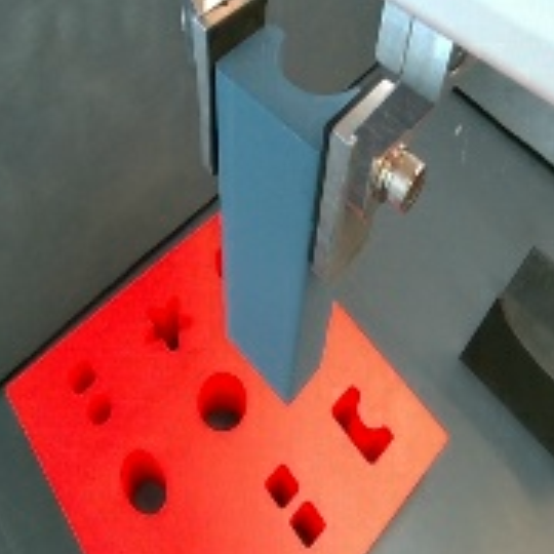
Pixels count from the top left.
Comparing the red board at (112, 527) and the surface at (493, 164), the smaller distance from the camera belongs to the red board at (112, 527).
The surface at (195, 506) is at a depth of 31 cm.
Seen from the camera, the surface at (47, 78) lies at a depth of 39 cm.
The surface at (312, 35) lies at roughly 53 cm from the camera.
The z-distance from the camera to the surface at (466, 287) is 47 cm.
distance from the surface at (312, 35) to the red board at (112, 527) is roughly 42 cm
